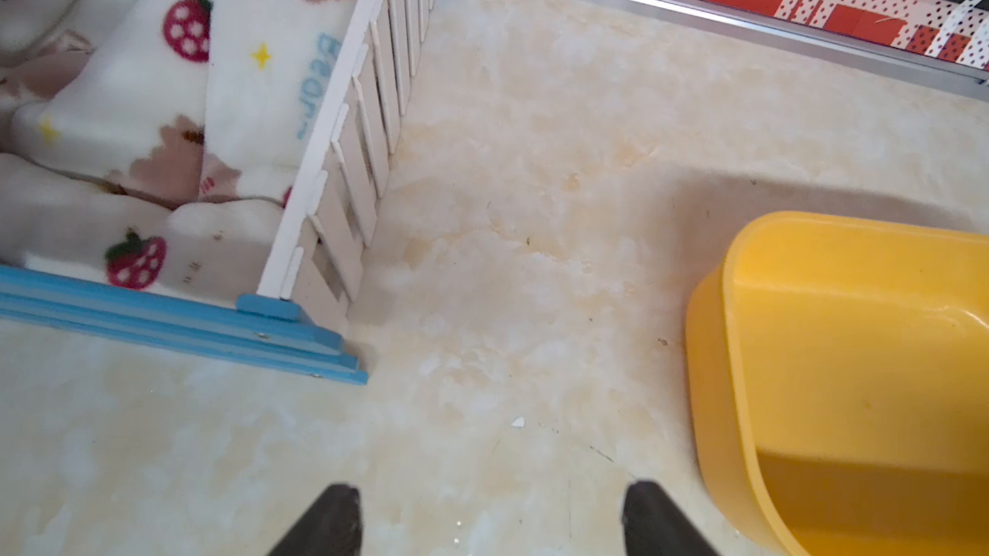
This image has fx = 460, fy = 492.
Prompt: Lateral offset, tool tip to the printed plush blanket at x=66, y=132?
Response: Left 8.3 in.

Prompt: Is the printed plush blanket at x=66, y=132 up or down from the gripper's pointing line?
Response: Up.

